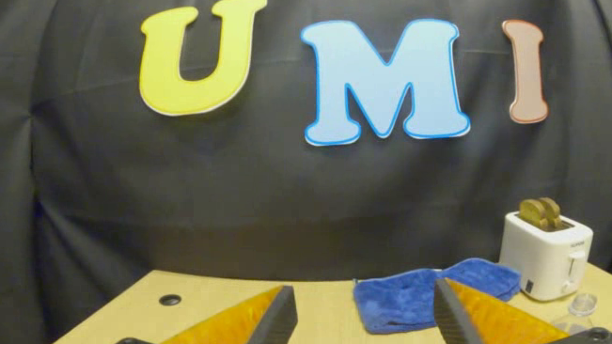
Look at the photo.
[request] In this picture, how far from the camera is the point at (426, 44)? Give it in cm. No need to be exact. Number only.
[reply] 60
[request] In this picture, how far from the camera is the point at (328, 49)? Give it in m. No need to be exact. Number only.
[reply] 0.63
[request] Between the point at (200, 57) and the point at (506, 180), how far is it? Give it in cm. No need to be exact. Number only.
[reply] 82
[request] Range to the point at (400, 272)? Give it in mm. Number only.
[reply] 677
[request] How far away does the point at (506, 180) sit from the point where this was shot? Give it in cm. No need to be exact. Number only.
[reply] 62
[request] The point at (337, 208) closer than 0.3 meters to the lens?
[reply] No
